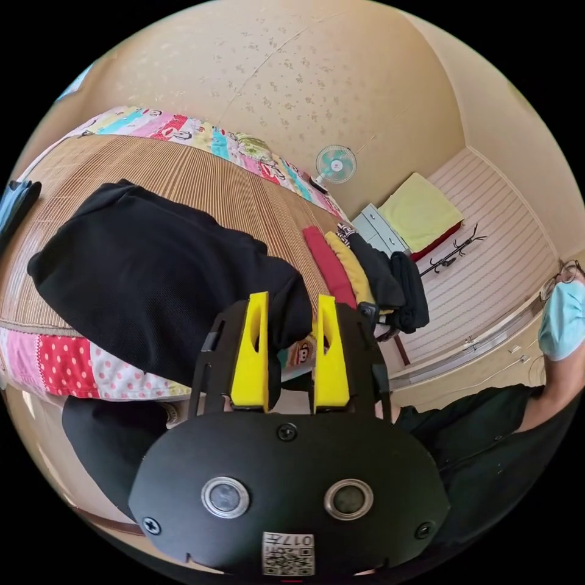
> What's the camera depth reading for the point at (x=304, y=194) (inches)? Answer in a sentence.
From where the picture was taken, the point at (x=304, y=194) is about 39.4 in away.
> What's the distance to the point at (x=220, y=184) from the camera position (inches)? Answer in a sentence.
Measured from the camera, the point at (x=220, y=184) is 18.9 in away.
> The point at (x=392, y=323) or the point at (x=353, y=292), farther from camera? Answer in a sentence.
Of the point at (x=392, y=323) and the point at (x=353, y=292), the one sitting further away is the point at (x=392, y=323).
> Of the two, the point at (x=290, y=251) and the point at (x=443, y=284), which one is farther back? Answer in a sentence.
From the camera's viewpoint, the farther of the point at (x=290, y=251) and the point at (x=443, y=284) is the point at (x=443, y=284).
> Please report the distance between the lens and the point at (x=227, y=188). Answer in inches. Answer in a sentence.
The camera depth at the point at (x=227, y=188) is 19.8 in.
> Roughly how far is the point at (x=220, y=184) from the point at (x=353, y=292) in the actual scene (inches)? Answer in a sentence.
The vector from the point at (x=220, y=184) to the point at (x=353, y=292) has a length of 22.6 in.
